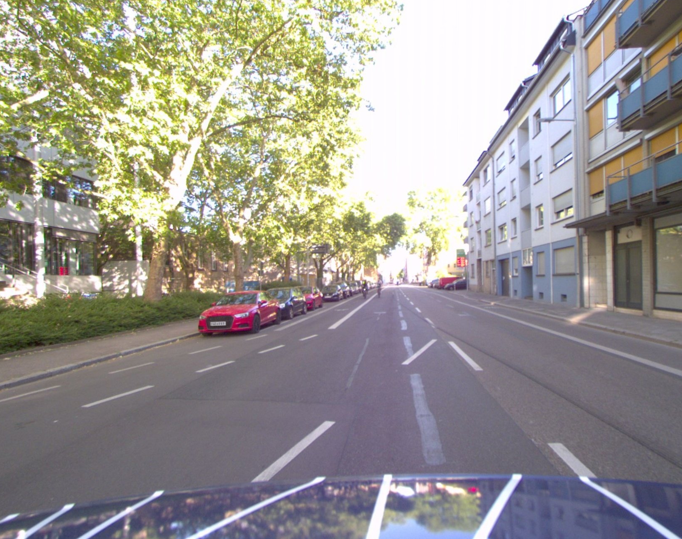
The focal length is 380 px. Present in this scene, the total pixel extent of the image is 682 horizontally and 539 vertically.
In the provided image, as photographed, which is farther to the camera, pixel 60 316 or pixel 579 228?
pixel 579 228

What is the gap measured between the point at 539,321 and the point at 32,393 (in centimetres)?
1468

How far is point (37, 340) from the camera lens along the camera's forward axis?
10338 mm

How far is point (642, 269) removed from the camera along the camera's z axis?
12.1 metres

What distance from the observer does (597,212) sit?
49.4 feet

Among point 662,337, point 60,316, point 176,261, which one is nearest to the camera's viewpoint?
point 662,337

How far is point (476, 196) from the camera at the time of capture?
38658 mm

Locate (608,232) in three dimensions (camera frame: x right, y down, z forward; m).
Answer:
(10.81, -1.50, 14.07)

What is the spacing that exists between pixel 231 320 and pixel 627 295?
553 inches

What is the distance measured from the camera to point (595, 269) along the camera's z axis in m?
15.5

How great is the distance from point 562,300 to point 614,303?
189 inches

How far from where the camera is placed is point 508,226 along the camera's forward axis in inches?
1084

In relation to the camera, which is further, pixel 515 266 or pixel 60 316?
pixel 515 266

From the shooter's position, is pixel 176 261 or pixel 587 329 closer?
pixel 587 329

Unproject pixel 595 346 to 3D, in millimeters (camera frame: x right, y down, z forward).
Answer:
(6307, 1897, 8565)

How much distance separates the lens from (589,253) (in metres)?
15.5

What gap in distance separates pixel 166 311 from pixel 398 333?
920 centimetres

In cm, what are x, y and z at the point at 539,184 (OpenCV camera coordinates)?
(1182, -496, 2129)

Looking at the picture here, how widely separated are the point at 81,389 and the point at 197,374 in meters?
1.84

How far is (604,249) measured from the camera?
1542 cm

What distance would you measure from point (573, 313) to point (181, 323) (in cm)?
1624

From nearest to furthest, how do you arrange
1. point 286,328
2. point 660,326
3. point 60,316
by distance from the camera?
point 660,326 → point 60,316 → point 286,328

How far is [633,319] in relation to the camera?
477 inches
